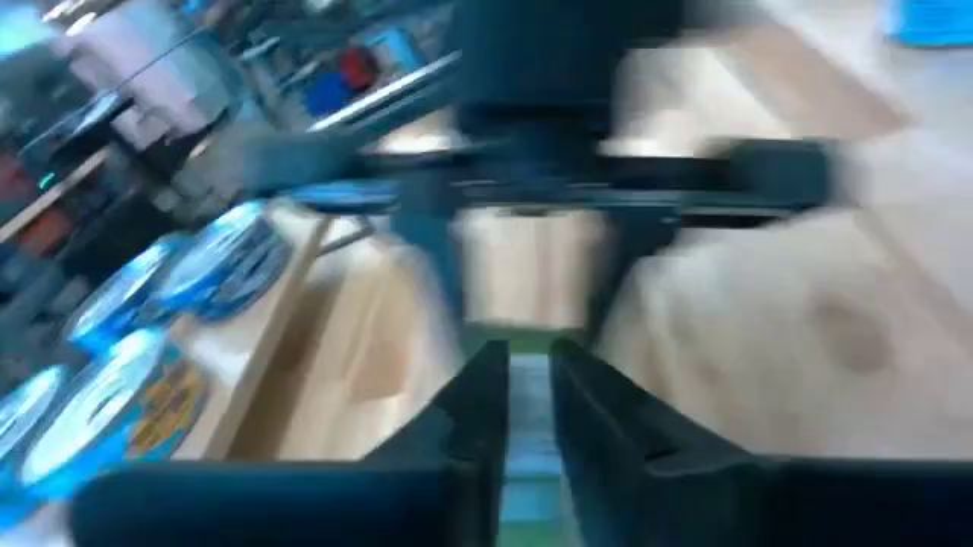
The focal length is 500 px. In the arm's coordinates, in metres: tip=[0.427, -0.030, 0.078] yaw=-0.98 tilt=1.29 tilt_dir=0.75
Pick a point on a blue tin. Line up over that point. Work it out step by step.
Blue tin: pixel (126, 417)
Where the gripper would land: (650, 528)
Offset right in the image ≈ -0.204 m
Offset up in the image ≈ 0.060 m
Image right, in the arm's axes = (cos(yaw), sin(yaw)) = (cos(-0.98), sin(-0.98)) = (0.557, -0.830)
Image up, in the arm's axes = (-sin(yaw), cos(yaw)) = (0.830, 0.557)
Move = offset right × image right + offset up × image up = -0.204 × (0.557, -0.830) + 0.060 × (0.830, 0.557) = (-0.064, 0.203) m
Goal = tip + move = (0.427, -0.030) + (-0.064, 0.203) = (0.363, 0.173) m
Length of the move = √((-0.064)² + 0.203²) = 0.213 m
Lined up before the move (within 0.02 m)? 0.213 ≥ 0.02, so no
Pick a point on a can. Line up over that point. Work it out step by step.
Can: pixel (231, 265)
Where the gripper would land: (650, 528)
Offset right in the image ≈ -0.195 m
Offset up in the image ≈ 0.166 m
Image right, in the arm's axes = (cos(yaw), sin(yaw)) = (cos(-0.98), sin(-0.98)) = (0.557, -0.830)
Image up, in the arm's axes = (-sin(yaw), cos(yaw)) = (0.830, 0.557)
Move = offset right × image right + offset up × image up = -0.195 × (0.557, -0.830) + 0.166 × (0.830, 0.557) = (0.029, 0.254) m
Goal = tip + move = (0.427, -0.030) + (0.029, 0.254) = (0.456, 0.224) m
Length of the move = √(0.029² + 0.254²) = 0.256 m
Lined up before the move (within 0.02 m)? 0.256 ≥ 0.02, so no
